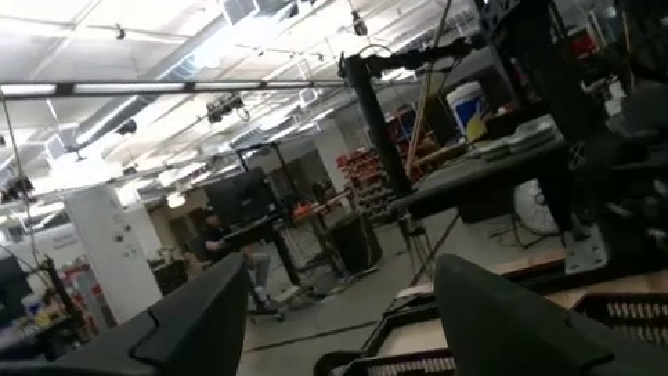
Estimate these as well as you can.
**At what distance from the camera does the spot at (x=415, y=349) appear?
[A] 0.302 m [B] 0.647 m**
B

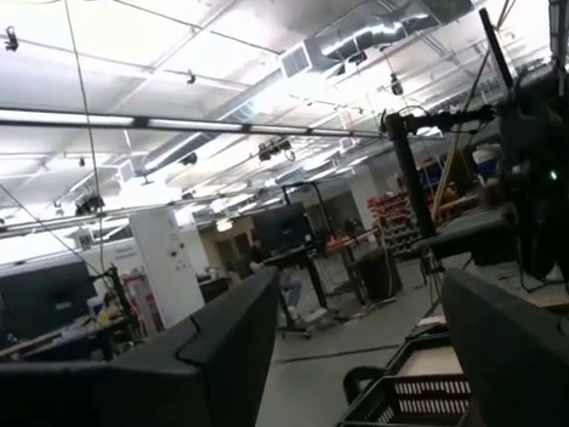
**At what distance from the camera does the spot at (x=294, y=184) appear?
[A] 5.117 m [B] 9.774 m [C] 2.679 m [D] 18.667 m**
A

